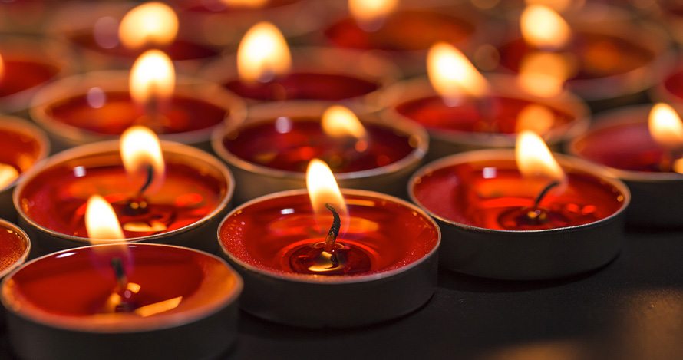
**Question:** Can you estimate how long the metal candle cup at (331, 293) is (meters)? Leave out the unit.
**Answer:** 0.036

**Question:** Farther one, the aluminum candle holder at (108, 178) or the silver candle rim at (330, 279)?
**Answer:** aluminum candle holder

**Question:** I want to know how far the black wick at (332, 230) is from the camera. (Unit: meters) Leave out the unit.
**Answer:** 0.205

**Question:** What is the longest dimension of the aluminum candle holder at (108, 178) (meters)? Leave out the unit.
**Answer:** 0.042

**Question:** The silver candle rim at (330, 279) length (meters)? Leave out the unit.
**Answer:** 0.035

